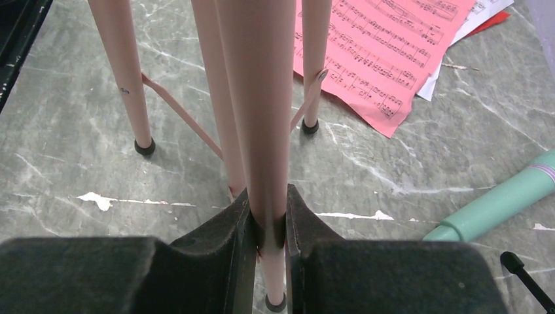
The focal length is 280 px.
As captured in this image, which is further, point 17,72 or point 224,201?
point 17,72

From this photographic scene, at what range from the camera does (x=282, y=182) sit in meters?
0.094

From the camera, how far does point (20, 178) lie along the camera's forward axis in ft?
0.919

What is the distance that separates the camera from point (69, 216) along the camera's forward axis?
0.897ft

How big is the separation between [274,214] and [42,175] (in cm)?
29.9

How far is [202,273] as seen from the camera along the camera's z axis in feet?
0.161

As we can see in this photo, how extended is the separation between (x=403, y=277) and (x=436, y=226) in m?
0.333

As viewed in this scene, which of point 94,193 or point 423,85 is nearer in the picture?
point 94,193

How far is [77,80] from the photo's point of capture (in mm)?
325

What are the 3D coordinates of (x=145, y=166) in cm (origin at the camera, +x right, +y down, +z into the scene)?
(-14.5, 1.1, 30.0)

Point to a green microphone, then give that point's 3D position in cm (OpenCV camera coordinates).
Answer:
[497, 199], at (23.4, 4.8, 30.6)

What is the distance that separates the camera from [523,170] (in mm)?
329

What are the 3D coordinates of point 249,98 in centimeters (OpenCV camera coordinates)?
(-0.8, -1.4, 6.8)

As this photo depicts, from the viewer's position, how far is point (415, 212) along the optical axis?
31.8 centimetres

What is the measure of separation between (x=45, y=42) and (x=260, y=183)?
398 mm

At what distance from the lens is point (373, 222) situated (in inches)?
12.15

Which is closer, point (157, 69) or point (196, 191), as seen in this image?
point (196, 191)

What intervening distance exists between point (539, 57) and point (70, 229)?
0.657 meters
